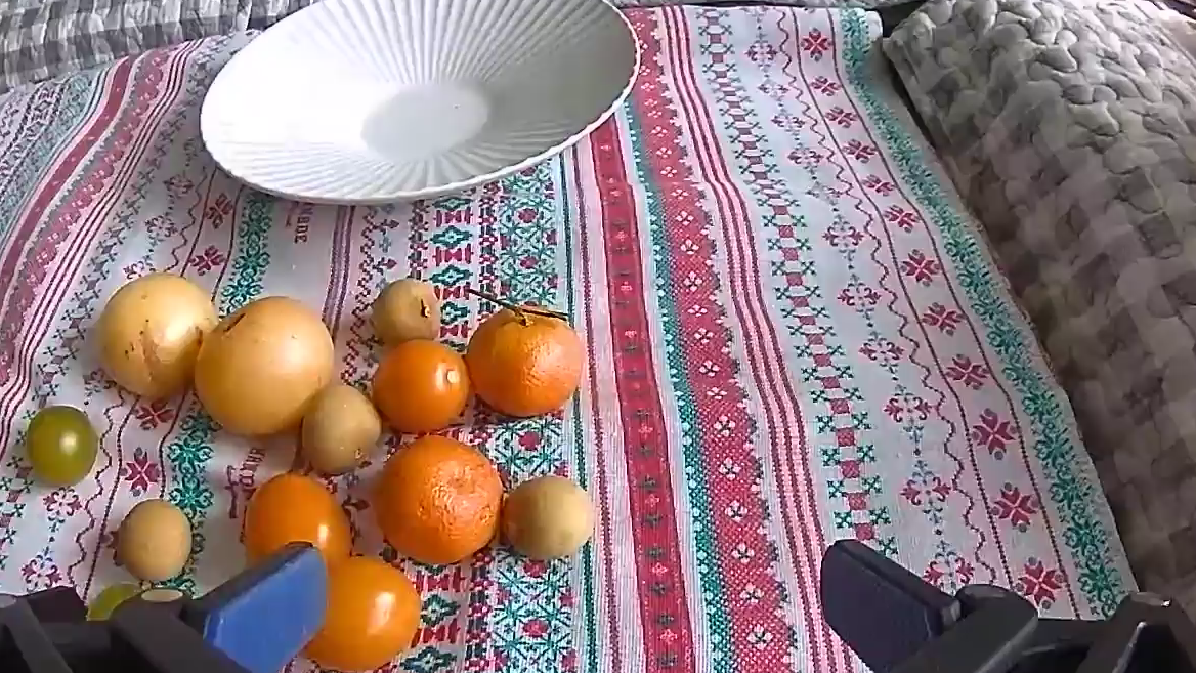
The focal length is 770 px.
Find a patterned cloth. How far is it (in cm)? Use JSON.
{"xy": [815, 361], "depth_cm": 26.0}
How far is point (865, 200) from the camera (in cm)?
31.1
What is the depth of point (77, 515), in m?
0.223
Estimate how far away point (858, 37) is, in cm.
37.7
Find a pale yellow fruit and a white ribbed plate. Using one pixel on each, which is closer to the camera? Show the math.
Pale yellow fruit: at (337, 425), depth ≈ 22.9 cm
White ribbed plate: at (406, 87), depth ≈ 37.7 cm
Comparison: 22.9 < 37.7
Closer to the camera: pale yellow fruit
